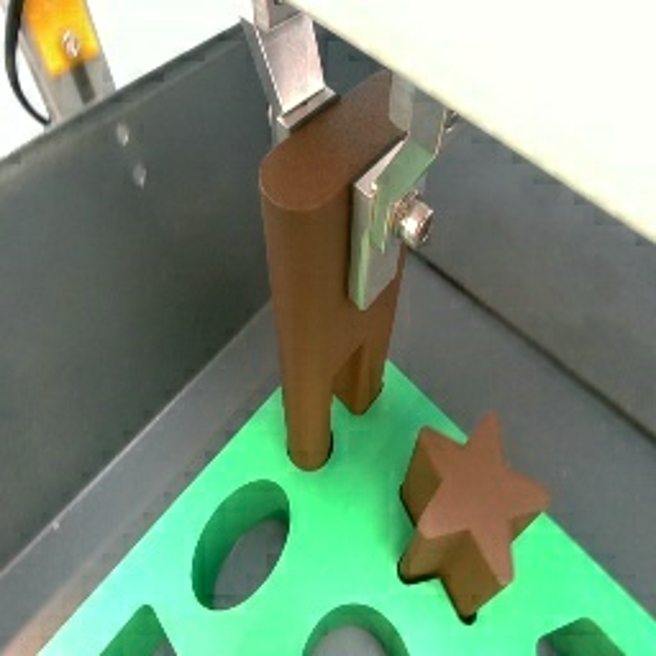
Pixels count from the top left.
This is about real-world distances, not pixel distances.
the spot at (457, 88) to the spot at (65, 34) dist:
0.252m
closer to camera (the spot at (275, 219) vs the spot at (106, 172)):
The spot at (275, 219)
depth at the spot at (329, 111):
0.134m
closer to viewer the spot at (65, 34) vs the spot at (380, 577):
The spot at (380, 577)
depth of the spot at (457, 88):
0.070m
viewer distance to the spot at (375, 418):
0.231m
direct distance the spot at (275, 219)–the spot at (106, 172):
0.158m
